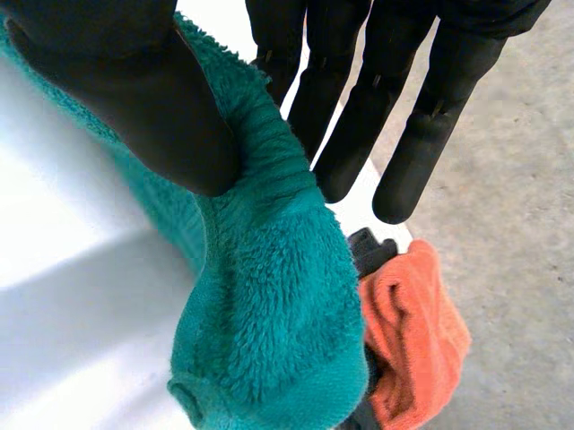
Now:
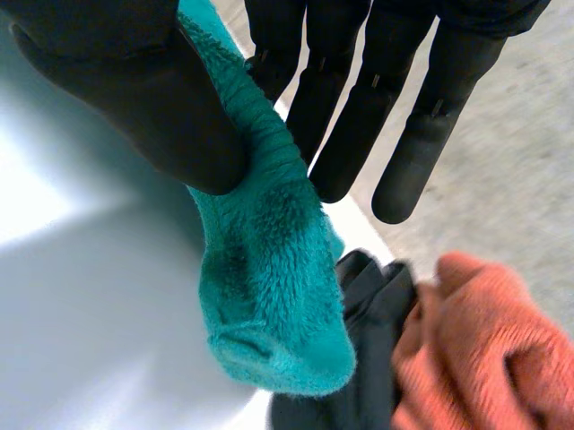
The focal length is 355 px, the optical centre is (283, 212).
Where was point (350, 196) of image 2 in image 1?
hidden
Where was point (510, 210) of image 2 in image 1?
[502, 211]
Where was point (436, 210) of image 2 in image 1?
[446, 203]
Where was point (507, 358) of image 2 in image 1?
[391, 286]
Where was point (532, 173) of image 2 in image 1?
[522, 186]
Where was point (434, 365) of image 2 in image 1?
[368, 287]
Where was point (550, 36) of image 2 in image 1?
[553, 84]
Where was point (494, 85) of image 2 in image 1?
[504, 116]
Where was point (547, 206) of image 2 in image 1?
[530, 213]
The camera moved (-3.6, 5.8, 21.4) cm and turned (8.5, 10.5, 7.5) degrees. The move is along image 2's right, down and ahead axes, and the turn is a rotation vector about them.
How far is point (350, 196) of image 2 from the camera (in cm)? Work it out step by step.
Match in image 1: hidden, so can't triangulate
Estimated depth ≈ 56.8 cm
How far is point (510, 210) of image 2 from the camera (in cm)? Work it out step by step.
Match in image 1: (502, 211)
Lens distortion: small
Without the rotation = (502, 211) rotated by (-8.5, -10.5, -7.5) degrees = (423, 239)
Parallax in x = 423 − 510 = -87 px
Pixels from centre = 423 − 283 = 140 px
Depth = (focal length × move right − pixels from centre × move ahead) / parallax = (355 × (-3.6) − 140 × 21.4) / (-87) = (-1278 − 2996) / (-87) = -4274 / (-87) = 49.1 cm
